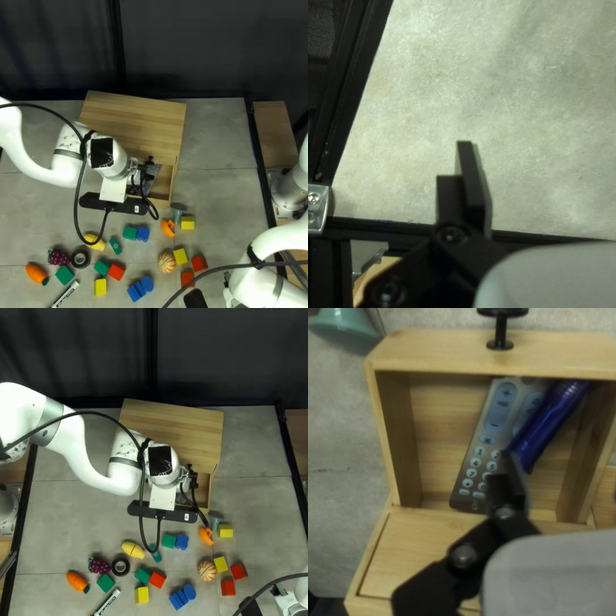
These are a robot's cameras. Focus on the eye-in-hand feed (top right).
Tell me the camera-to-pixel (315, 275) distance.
261 mm
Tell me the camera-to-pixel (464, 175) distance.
126 mm
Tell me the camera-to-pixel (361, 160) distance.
273 mm
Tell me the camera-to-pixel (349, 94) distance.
239 mm
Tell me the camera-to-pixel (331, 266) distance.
271 mm
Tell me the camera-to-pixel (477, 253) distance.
100 mm
